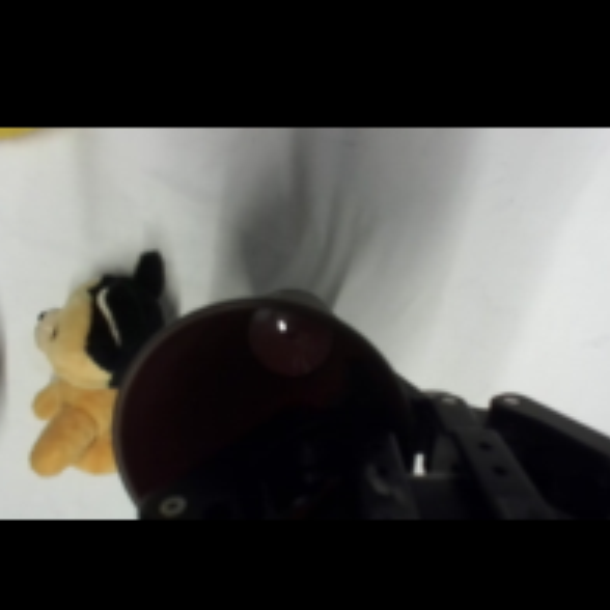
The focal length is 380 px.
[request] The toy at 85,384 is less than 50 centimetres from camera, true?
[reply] Yep.
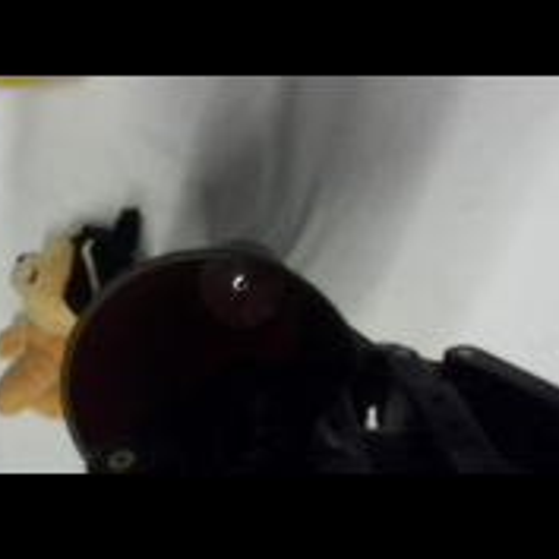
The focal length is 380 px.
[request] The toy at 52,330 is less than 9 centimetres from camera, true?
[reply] Nope.
